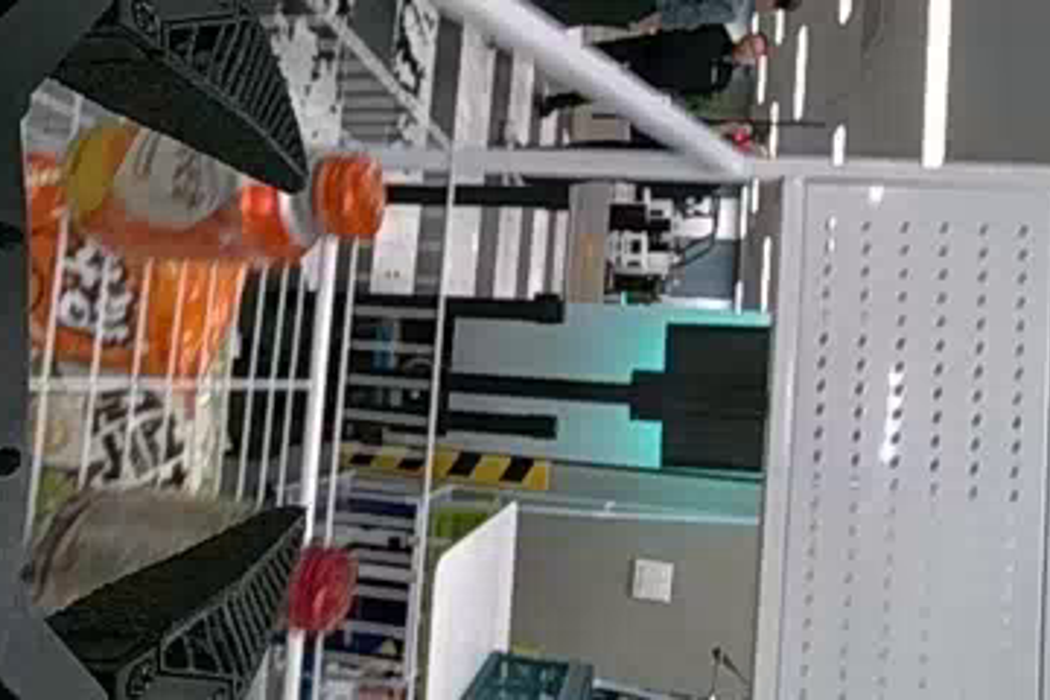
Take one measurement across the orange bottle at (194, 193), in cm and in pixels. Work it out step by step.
Actual size ≈ 14.3 cm
Opposite edges: (67, 190), (382, 199)
Size in the image = √((382 − 67)² + (199 − 190)²) = 315 px
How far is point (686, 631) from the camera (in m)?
2.009
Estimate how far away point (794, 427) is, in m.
0.430
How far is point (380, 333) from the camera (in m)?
2.326
